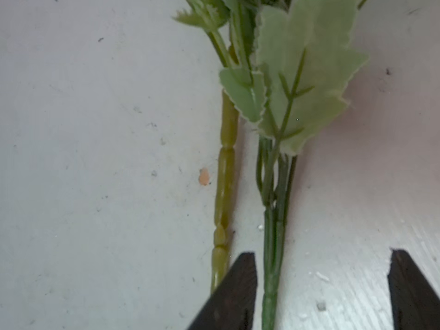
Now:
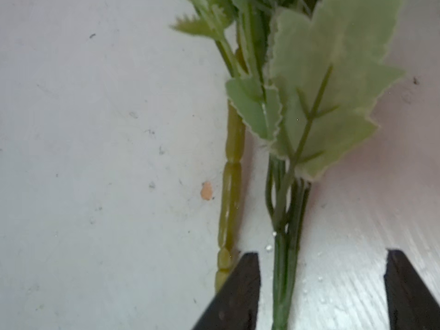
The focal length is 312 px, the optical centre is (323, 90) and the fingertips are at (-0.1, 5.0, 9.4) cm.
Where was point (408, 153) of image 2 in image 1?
[384, 136]
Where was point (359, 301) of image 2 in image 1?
[342, 273]
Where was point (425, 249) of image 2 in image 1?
[400, 222]
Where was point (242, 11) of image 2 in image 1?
[233, 11]
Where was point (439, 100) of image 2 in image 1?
[410, 88]
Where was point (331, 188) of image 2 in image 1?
[315, 170]
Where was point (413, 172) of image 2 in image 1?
[389, 153]
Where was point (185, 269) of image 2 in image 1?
[184, 250]
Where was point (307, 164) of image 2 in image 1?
[289, 140]
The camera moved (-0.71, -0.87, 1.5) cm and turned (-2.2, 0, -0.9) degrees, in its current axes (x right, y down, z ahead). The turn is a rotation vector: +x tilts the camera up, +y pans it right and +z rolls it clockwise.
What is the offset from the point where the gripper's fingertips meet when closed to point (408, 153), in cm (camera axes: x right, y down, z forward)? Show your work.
Same point in image 1: (384, 136)
Lens distortion: small
Without the rotation = (384, 136) rotated by (2.2, 0, 0.9) degrees = (383, 125)
Parallax in y = 125 - 153 = -28 px
Pixels from centre = 125 - 90 = 35 px
Depth = (focal length * move down - pixels from centre * move ahead) / parallax = (312 * (-0.87) - 35 * 1.5) / (-28) = (-271.44 - 52.5) / (-28) = -323.94 / (-28) = 11.6 cm
Right of the camera = (x - centre x) * depth / focal length = (408 - 323) * 11.6 / 312 = 3.2 cm
Down from the camera = (y - centre y) * depth / focal length = (153 - 90) * 11.6 / 312 = 2.3 cm
Offset = (right, down, depth) - fingertips = (3.2, 2.3, 11.6) - (-0.1, 5.0, 9.4) = (3.3, -2.7, 2.2) cm
If I closed now, would that point be between the fingertips? no
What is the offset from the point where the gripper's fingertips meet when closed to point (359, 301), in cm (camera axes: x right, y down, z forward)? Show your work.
Same point in image 1: (342, 273)
Lens distortion: small
Without the rotation = (342, 273) rotated by (2.2, 0, 0.9) degrees = (339, 258)
Parallax in y = 258 - 301 = -43 px
Pixels from centre = 258 - 90 = 168 px
Depth = (focal length * move down - pixels from centre * move ahead) / parallax = (312 * (-0.87) - 168 * 1.5) / (-43) = (-271.44 - 252) / (-43) = -523.44 / (-43) = 12.2 cm
Right of the camera ≈ 1.4 cm
Down from the camera ≈ 7.7 cm
Offset = (right, down, depth) - fingertips = (1.4, 7.7, 12.2) - (-0.1, 5.0, 9.4) = (1.5, 2.7, 2.8) cm
If I closed now, would that point be between the fingertips? no
